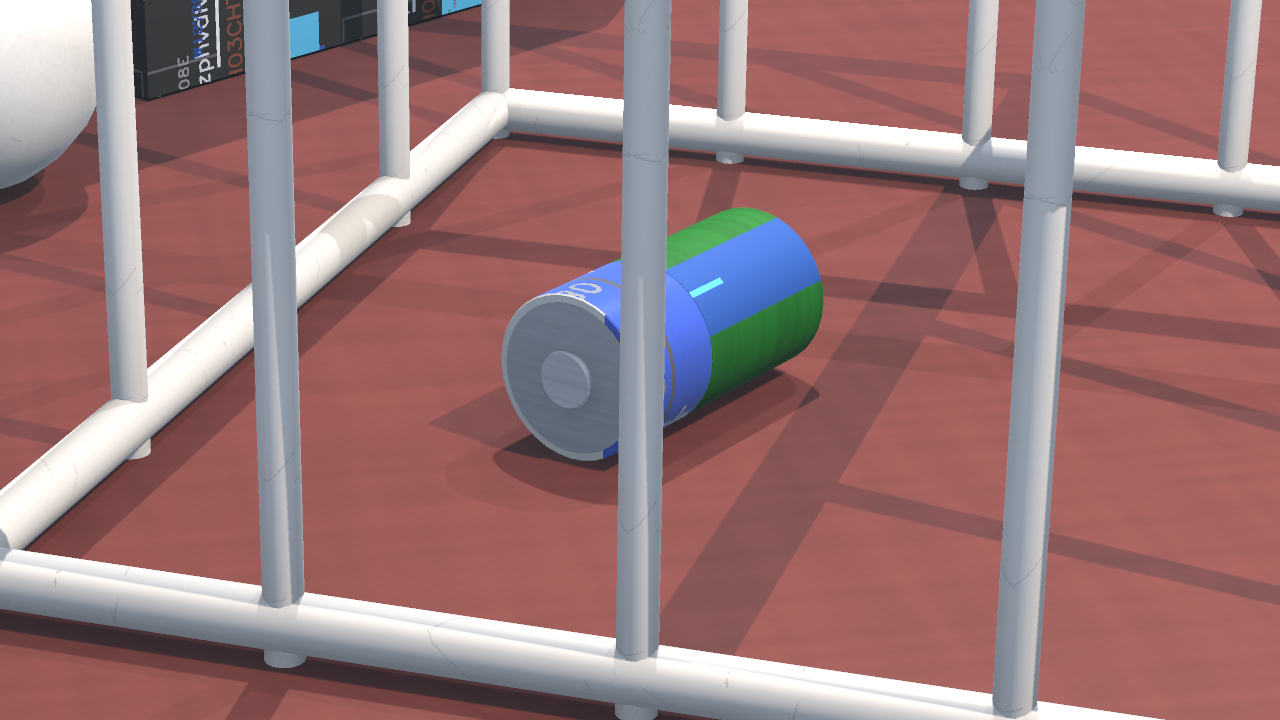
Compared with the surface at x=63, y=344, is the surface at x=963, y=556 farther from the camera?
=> No
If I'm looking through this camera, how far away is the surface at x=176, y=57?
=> 63.8 cm
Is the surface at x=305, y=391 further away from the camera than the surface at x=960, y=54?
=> No
